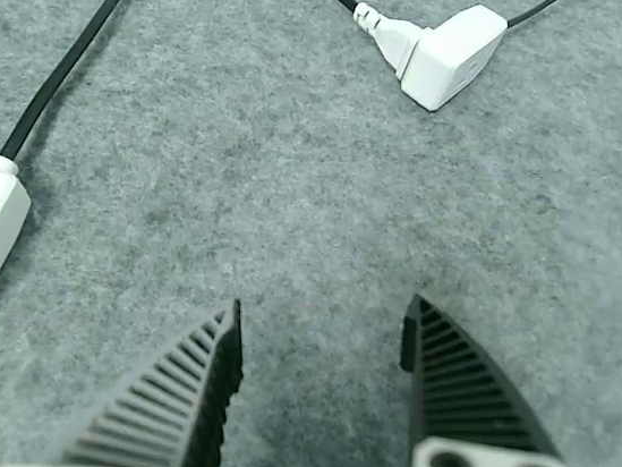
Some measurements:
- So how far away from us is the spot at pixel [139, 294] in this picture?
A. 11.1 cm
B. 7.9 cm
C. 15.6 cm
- C
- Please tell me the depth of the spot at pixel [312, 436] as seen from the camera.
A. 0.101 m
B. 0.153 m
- B
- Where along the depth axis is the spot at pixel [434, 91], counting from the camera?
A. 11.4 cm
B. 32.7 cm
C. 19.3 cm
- C
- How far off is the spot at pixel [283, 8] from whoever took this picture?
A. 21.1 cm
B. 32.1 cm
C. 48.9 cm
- A
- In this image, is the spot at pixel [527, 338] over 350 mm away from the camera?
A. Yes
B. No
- B
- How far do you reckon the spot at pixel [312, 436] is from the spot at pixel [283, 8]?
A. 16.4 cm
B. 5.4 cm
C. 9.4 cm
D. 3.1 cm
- A
